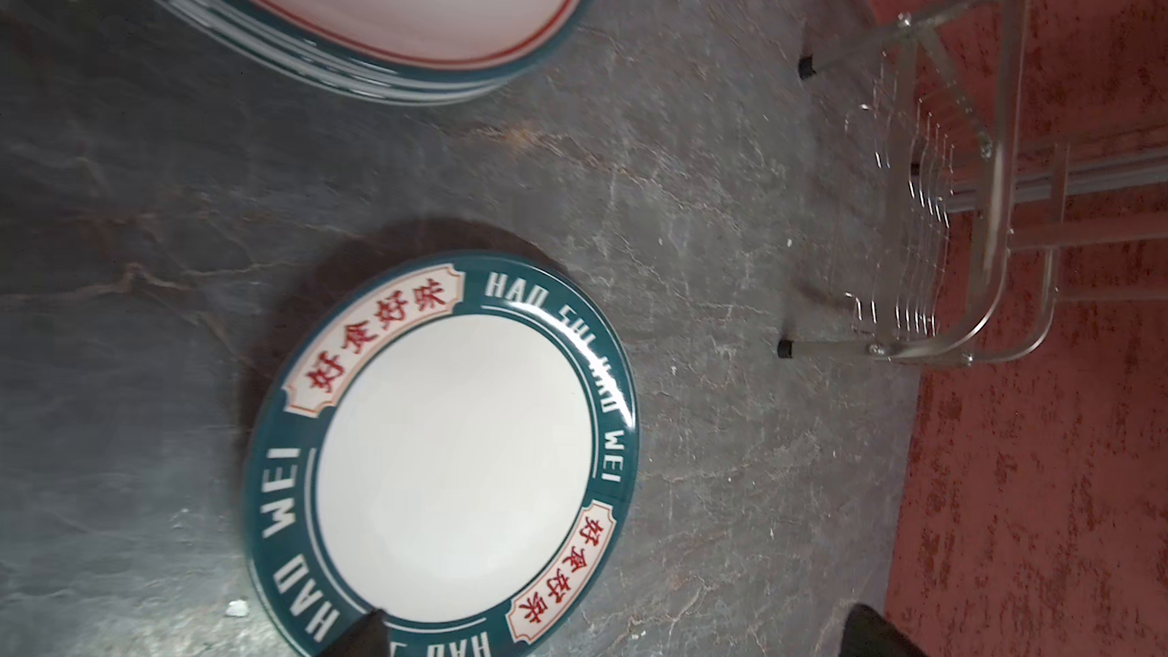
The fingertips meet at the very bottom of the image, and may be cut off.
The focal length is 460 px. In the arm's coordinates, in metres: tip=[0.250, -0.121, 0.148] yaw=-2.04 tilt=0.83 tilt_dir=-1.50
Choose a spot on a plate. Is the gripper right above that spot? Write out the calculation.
Plate: at (441, 467)
Going straight down, the gripper lands at: (401, 484)
Error right in the image ≈ 0.016 m
Error up in the image ≈ 0.004 m
Image right, in the arm's axes = (cos(yaw), sin(yaw)) = (cos(-2.04), sin(-2.04)) = (-0.452, -0.892)
Image up, in the arm's axes = (-sin(yaw), cos(yaw)) = (0.892, -0.452)
Move = error right × image right + error up × image up = 0.016 × (-0.452, -0.892) + 0.004 × (0.892, -0.452) = (-0.004, -0.016) m
Target = tip + move = (0.250, -0.121) + (-0.004, -0.016) = (0.246, -0.137) m
Distance to move = √((-0.004)² + (-0.016)²) = 0.016 m
Lined up (within 0.02 m)? 0.016 < 0.02, so yes
